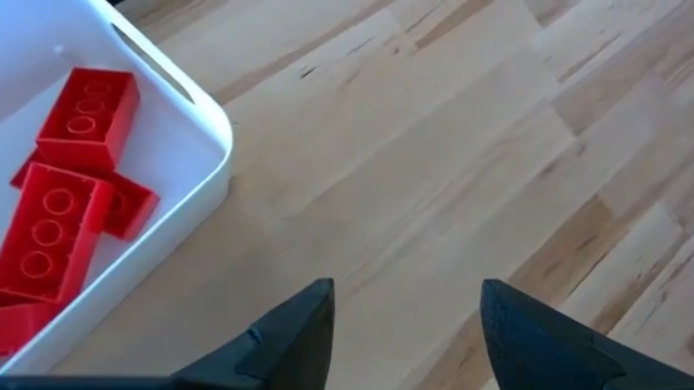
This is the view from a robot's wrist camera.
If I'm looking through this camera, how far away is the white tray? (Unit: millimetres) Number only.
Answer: 222
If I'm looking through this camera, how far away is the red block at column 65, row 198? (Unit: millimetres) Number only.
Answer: 207
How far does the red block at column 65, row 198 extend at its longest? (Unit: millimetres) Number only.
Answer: 64
